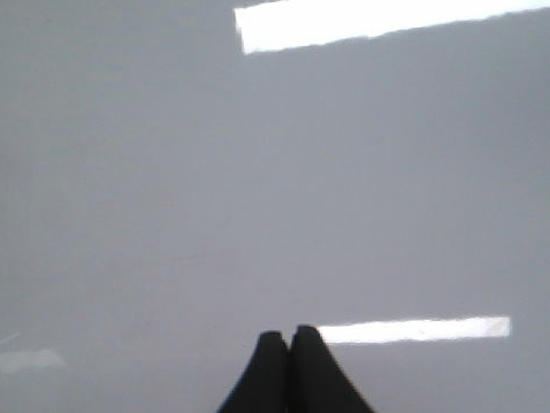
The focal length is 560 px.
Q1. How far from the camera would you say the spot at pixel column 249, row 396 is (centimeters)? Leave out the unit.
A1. 8.6

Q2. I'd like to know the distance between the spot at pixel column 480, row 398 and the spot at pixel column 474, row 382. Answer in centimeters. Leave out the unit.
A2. 0.7

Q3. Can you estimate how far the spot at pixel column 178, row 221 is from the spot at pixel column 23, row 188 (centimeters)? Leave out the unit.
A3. 8.8

